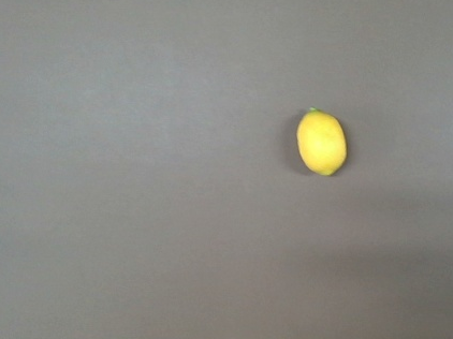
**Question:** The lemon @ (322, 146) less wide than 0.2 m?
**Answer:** yes

